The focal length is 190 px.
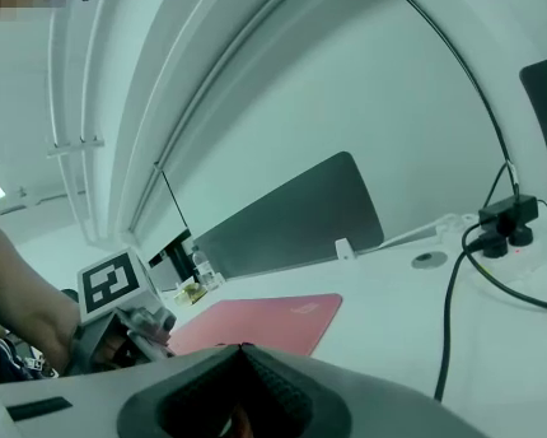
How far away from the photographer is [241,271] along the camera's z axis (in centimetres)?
76.2

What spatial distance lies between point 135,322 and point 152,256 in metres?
2.602

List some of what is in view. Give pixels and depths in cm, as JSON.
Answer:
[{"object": "dark panel", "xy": [280, 223], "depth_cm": 58.7}]

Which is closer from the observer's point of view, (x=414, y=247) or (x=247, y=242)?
(x=414, y=247)

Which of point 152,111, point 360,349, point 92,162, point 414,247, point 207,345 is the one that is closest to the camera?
point 360,349

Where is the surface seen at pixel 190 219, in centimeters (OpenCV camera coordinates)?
(-62.7, -0.5, 137.3)

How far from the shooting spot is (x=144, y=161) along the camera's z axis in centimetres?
131.4

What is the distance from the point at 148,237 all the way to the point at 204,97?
1.875 meters

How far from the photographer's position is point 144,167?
54.71 inches

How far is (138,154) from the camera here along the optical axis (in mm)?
1215

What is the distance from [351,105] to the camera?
618 mm

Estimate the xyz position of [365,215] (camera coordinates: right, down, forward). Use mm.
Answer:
(218, -11, 447)

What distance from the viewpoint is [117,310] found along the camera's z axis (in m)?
0.110

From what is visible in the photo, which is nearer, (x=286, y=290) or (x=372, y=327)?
(x=372, y=327)

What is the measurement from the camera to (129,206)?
1870 millimetres

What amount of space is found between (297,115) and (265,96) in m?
0.178

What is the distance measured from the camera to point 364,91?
1.911 ft

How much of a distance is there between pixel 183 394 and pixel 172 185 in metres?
1.577
